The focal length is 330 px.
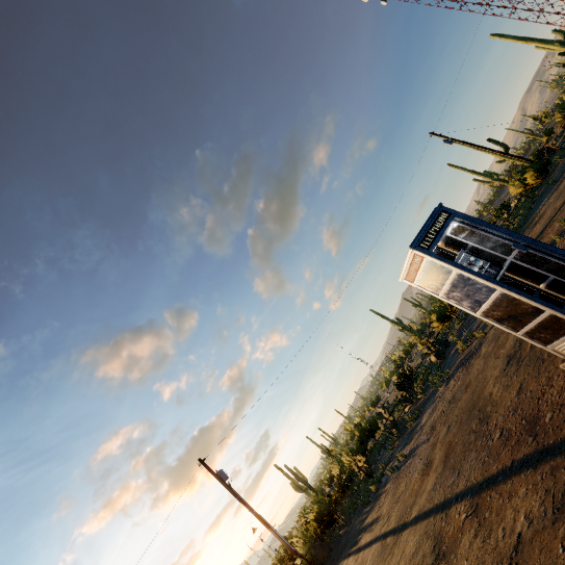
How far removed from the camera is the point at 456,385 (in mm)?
11848

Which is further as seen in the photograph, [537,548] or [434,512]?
[434,512]

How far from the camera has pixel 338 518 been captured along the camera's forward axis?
52.0 ft

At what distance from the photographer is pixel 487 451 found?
6.11 metres

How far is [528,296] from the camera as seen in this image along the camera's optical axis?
15.0 feet

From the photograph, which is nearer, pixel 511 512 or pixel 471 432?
pixel 511 512

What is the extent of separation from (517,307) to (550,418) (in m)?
1.61

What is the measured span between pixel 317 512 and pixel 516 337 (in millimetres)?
17576

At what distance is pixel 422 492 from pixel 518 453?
4141 mm

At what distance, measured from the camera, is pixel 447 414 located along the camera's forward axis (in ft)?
34.8

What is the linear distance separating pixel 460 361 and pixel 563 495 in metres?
10.6

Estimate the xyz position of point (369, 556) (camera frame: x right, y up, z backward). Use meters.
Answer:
(2.36, -7.43, -9.10)

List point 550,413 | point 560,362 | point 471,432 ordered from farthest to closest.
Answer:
point 471,432 > point 560,362 > point 550,413

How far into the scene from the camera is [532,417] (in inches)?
209

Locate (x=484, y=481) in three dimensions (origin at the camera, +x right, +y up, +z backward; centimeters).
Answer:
(325, -321, -550)

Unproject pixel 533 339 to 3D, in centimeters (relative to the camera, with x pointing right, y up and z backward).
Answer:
(374, -86, -514)

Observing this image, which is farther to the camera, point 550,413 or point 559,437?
point 550,413

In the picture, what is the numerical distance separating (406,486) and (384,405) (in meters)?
25.9

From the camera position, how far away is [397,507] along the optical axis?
9554 millimetres

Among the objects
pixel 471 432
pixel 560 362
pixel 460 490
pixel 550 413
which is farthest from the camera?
pixel 471 432

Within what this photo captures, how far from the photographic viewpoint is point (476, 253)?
19.1ft

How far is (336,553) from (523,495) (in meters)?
13.6

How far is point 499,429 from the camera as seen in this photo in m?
6.15
